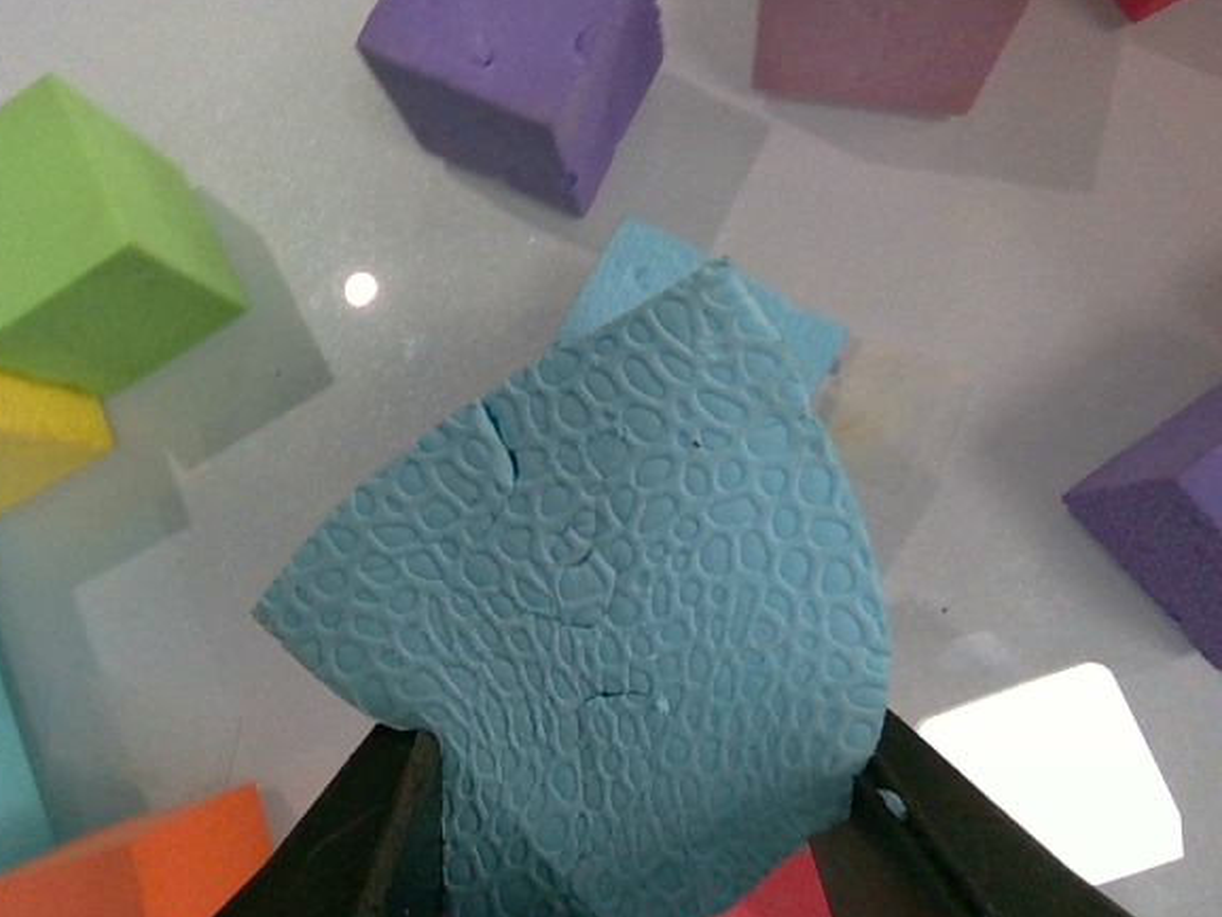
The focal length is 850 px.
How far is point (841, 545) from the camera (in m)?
0.08
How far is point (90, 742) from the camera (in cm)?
28.1
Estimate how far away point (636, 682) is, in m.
0.08
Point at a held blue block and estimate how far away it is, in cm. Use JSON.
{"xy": [611, 646], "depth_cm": 8.2}
